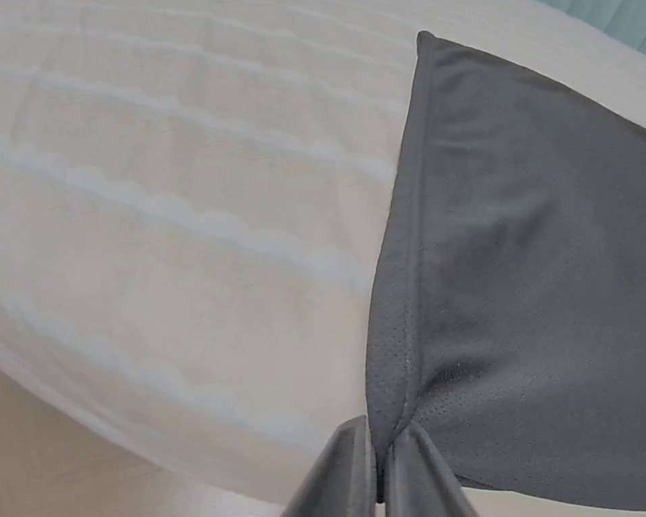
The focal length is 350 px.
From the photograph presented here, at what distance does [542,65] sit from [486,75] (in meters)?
0.22

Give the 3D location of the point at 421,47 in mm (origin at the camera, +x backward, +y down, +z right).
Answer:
(-326, -223, 99)

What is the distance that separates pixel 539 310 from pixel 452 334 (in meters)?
0.05

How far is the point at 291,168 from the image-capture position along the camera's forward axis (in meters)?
0.20

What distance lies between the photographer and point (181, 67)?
24.9cm

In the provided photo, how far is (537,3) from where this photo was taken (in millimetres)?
868

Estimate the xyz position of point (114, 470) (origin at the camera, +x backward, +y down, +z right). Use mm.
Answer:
(-437, 303, -309)

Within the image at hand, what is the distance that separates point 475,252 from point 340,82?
182 mm

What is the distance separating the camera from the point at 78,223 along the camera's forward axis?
0.16 metres

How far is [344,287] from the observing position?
0.526ft

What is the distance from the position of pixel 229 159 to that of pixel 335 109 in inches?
3.62

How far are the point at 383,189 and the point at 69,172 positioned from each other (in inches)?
7.05

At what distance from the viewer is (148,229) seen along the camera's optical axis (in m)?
0.16

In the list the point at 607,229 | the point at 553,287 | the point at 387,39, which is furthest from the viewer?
the point at 387,39

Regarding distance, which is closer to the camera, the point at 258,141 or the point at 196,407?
the point at 196,407

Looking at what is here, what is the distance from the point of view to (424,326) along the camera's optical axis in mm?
140

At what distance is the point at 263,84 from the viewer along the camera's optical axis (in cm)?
24.8

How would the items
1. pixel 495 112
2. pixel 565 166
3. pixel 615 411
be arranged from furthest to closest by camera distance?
pixel 495 112
pixel 565 166
pixel 615 411

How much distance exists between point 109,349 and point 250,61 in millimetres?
239

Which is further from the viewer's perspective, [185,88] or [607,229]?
[185,88]

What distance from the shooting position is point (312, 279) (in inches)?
6.30

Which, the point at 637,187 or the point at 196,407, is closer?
the point at 196,407

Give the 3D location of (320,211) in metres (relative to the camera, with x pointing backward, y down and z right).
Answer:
(-0.183, -0.024, -0.002)
